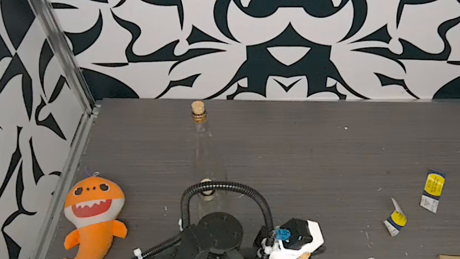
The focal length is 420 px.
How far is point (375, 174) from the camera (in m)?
1.07
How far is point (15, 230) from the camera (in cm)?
90.7
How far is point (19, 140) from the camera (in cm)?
94.7
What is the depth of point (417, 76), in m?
1.21
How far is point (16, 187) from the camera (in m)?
0.94
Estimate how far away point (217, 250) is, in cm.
48.3
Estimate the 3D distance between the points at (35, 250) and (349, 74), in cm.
92.1
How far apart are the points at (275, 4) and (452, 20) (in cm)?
45.2
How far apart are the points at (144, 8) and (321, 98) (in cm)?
54.8
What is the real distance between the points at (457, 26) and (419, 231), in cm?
53.7
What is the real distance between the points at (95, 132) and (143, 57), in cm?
25.9
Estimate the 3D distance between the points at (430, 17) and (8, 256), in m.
1.14
